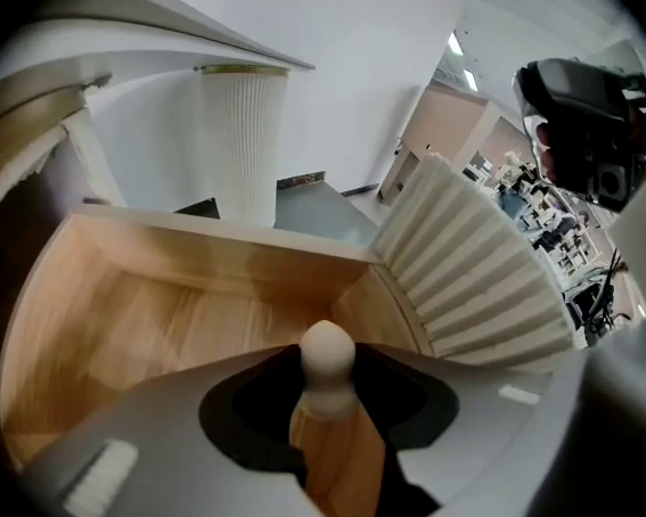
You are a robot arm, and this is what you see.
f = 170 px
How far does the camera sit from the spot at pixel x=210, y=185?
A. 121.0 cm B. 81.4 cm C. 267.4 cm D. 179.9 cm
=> B
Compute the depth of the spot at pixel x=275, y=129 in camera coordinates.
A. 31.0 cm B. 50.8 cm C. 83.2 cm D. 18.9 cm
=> B
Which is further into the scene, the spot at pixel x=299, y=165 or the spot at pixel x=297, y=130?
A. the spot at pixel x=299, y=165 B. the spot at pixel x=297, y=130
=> A
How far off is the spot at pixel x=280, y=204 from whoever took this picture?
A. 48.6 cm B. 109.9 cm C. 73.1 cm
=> B
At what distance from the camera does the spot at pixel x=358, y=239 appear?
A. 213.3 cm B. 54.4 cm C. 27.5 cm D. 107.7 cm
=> D
